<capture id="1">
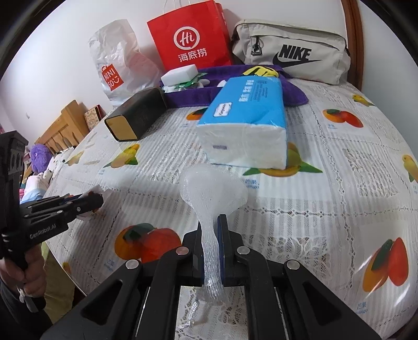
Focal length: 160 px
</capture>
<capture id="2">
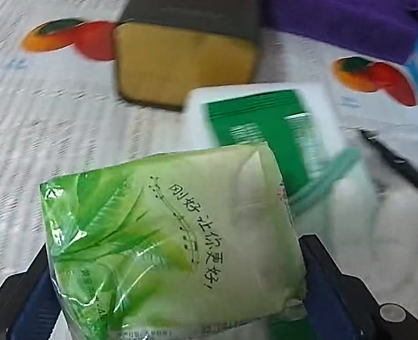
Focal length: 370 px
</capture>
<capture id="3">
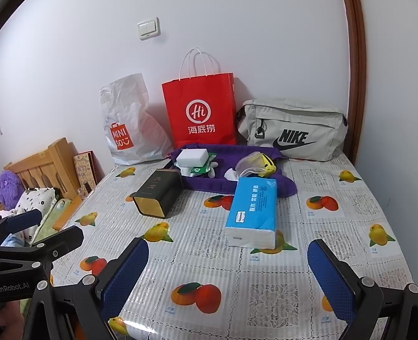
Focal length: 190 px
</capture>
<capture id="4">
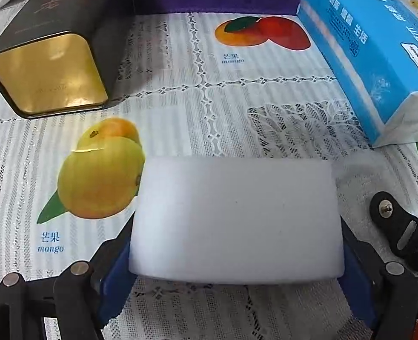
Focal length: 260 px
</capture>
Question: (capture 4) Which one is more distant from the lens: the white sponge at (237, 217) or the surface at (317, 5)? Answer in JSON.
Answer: {"estimate": "surface at (317, 5)"}

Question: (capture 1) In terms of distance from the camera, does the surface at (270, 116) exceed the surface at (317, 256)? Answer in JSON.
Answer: {"estimate": true}

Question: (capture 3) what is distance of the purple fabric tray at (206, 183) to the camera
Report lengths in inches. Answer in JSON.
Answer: {"estimate_in": 19.5}

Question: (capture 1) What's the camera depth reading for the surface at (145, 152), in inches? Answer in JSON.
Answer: {"estimate_in": 9.6}

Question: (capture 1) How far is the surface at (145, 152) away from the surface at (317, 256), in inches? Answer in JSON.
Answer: {"estimate_in": 10.4}

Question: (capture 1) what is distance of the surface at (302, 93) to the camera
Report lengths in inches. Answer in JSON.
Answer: {"estimate_in": 9.5}

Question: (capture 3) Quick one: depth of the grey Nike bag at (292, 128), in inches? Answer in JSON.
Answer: {"estimate_in": 21.6}

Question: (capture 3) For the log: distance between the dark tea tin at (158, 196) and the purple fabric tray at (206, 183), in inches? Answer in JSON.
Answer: {"estimate_in": 5.3}

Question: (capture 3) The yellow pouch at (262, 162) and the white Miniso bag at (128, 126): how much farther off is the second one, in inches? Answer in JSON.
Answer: {"estimate_in": 3.5}

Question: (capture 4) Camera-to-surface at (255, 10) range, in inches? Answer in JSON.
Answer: {"estimate_in": 8.3}

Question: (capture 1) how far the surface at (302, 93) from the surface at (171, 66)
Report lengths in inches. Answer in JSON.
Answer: {"estimate_in": 17.2}

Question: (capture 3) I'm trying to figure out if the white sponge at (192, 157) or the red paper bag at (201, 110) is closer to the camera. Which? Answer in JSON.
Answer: {"estimate": "white sponge"}

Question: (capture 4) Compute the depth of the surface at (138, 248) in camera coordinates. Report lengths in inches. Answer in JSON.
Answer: {"estimate_in": 3.6}

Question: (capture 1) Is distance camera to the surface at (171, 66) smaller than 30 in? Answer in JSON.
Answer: {"estimate": true}

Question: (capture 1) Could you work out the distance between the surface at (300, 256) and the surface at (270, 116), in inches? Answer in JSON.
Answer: {"estimate_in": 4.9}

